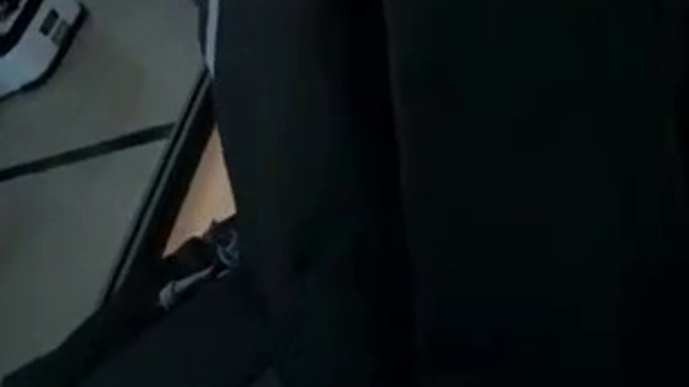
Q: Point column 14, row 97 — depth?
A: 337.5 cm
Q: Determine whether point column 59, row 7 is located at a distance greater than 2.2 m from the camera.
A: yes
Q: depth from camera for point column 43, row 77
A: 331.5 cm
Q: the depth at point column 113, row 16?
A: 328.5 cm
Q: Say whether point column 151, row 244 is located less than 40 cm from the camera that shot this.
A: no
